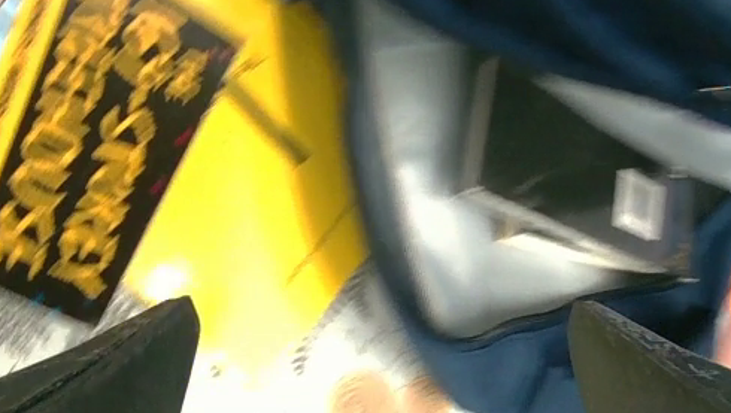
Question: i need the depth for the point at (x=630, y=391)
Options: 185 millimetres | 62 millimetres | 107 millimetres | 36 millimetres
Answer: 107 millimetres

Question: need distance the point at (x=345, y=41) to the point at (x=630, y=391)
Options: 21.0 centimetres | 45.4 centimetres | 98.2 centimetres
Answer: 21.0 centimetres

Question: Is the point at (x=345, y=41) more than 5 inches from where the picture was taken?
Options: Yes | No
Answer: Yes

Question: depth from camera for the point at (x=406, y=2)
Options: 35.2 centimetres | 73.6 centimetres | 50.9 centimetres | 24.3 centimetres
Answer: 24.3 centimetres

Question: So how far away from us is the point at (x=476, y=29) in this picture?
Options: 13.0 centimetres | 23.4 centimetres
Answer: 23.4 centimetres

